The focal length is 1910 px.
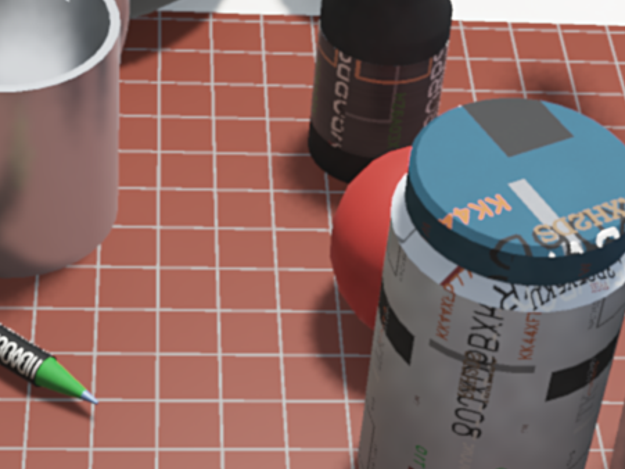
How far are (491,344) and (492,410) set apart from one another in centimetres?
2.6

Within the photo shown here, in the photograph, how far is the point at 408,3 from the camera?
667 millimetres

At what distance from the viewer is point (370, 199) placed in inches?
24.62

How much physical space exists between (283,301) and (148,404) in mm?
67

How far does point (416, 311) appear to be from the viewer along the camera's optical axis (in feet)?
1.753

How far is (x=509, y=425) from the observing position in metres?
0.547

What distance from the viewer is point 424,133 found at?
0.536 metres

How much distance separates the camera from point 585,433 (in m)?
0.570

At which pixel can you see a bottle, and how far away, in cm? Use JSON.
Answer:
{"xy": [379, 46], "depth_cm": 67.0}

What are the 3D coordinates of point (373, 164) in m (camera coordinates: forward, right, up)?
(0.642, 0.020, 0.024)

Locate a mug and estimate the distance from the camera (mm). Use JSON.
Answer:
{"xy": [17, 143], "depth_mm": 626}

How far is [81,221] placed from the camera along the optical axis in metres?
0.664

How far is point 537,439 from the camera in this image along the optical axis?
0.553 meters

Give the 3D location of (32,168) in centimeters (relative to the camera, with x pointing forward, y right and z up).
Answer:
(63.5, -9.2, 2.2)

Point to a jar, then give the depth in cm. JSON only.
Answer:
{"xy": [498, 317], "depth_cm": 51.8}
